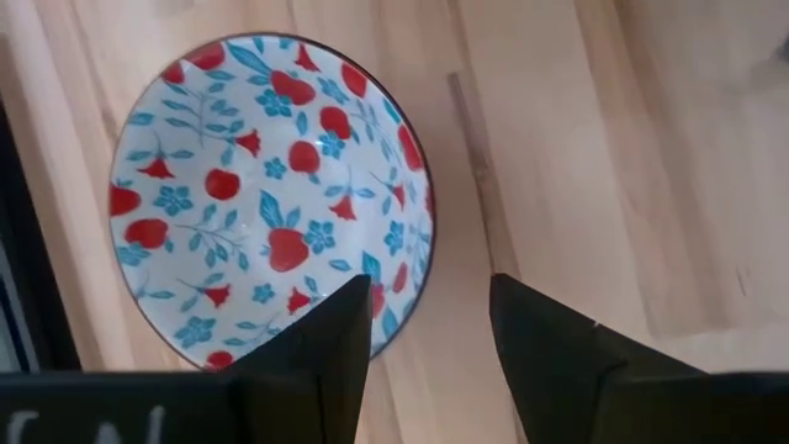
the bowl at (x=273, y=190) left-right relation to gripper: left
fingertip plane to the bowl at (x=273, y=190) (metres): 0.072
